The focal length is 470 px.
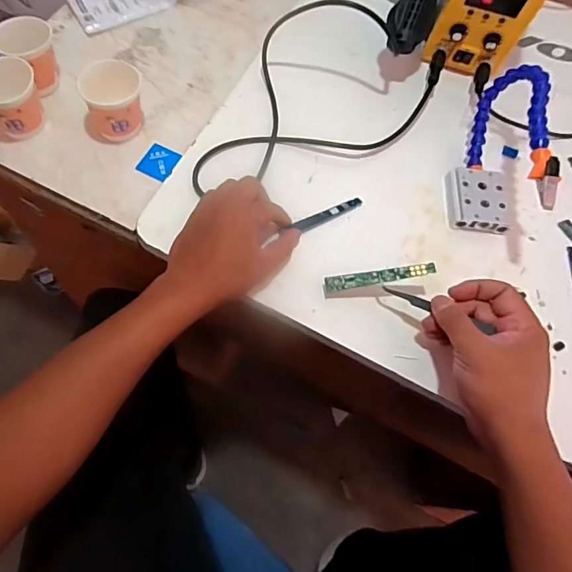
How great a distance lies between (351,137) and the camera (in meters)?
0.567

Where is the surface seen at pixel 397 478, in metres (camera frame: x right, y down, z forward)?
(0.227, 0.407, 1.094)

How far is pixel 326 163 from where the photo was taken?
21.55 inches

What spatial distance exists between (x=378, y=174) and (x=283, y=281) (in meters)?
0.179

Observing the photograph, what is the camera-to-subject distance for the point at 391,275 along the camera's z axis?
1.530 ft

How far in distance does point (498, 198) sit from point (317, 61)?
11.13 inches

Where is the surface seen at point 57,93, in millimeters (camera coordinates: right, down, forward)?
(-298, -252, 551)

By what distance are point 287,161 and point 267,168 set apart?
28mm

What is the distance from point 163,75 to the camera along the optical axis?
1.912ft

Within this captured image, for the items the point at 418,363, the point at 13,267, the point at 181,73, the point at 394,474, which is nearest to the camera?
the point at 418,363

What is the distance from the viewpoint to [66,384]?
351 mm

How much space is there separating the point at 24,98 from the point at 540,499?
1.959ft

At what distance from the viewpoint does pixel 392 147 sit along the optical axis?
22.38 inches

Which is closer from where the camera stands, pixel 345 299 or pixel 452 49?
pixel 345 299

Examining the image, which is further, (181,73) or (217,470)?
(217,470)

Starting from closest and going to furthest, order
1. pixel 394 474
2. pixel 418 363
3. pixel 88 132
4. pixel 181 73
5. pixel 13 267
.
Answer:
pixel 418 363 < pixel 88 132 < pixel 181 73 < pixel 13 267 < pixel 394 474

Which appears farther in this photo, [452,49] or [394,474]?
[394,474]

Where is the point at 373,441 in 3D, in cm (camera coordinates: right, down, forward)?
(18.2, 33.6, 111.0)

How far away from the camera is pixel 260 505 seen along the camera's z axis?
3.535 feet

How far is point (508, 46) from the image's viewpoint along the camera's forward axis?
58.2 centimetres

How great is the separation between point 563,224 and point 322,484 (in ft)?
2.521

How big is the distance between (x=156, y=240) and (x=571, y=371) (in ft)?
1.368

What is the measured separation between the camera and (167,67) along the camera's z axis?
589 mm
